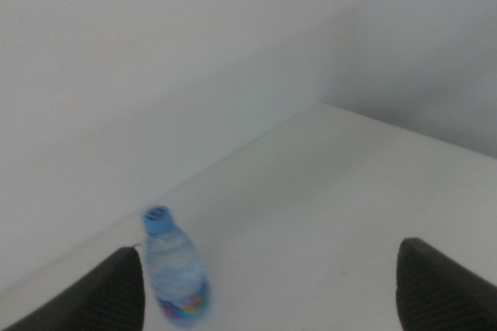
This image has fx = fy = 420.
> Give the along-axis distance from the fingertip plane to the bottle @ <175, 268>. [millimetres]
Close to 284 millimetres.
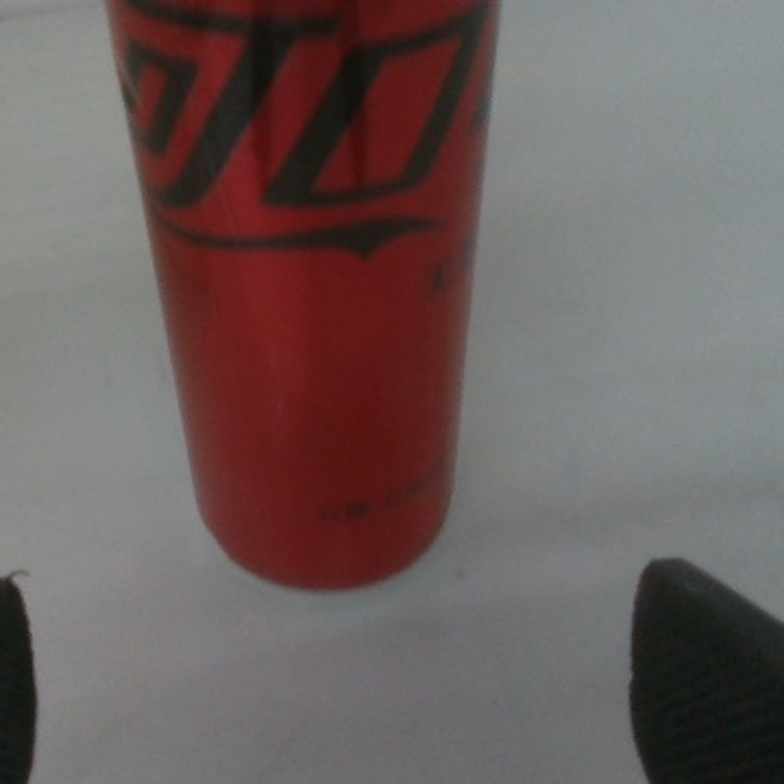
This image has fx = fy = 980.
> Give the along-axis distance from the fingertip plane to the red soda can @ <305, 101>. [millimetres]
Close to 32 millimetres.
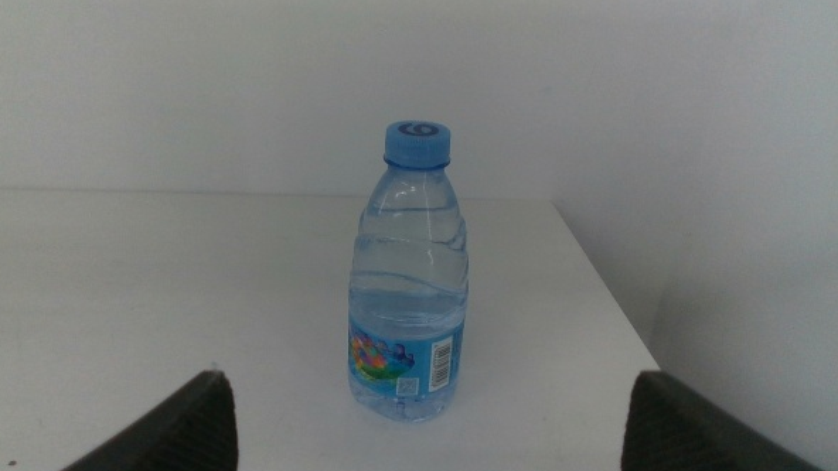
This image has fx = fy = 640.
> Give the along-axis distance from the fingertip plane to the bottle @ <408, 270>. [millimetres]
Close to 201 millimetres.
